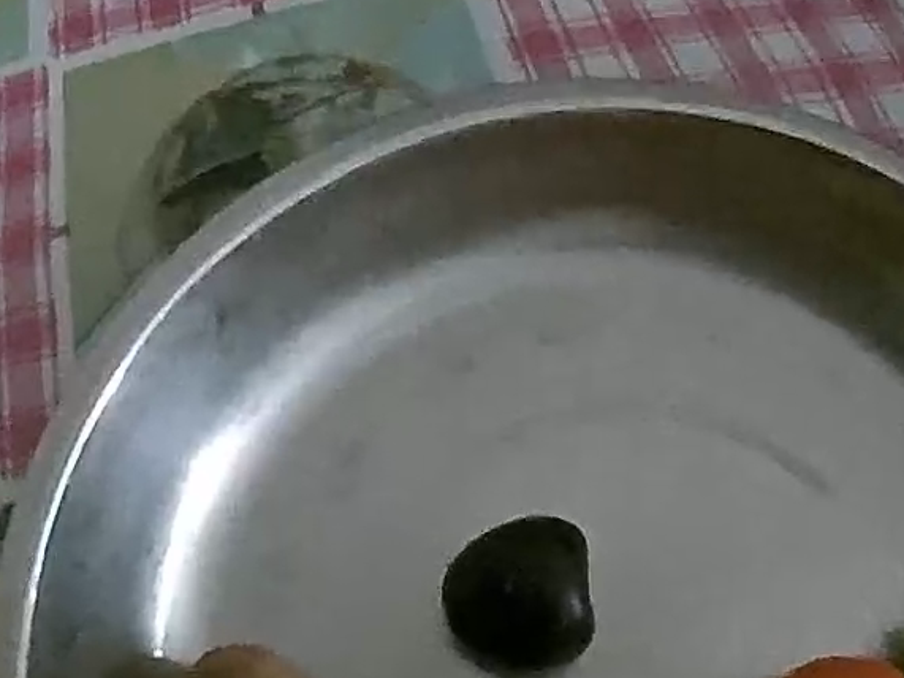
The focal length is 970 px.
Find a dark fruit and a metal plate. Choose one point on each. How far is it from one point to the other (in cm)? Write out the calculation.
Dark fruit: at (518, 596), depth ~ 16.7 cm
Metal plate: at (808, 403), depth ~ 19.6 cm
Gap in the image plane ~ 7.6 cm
Depth gap = 19.6 - 16.7 = 2.9 cm
Total distance = sqrt(gap in the image plane**2 + depth gap**2) = sqrt(7.6**2 + 2.9**2) = 8.1 cm
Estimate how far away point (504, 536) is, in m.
0.173
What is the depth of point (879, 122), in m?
0.223
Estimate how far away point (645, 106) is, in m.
0.189
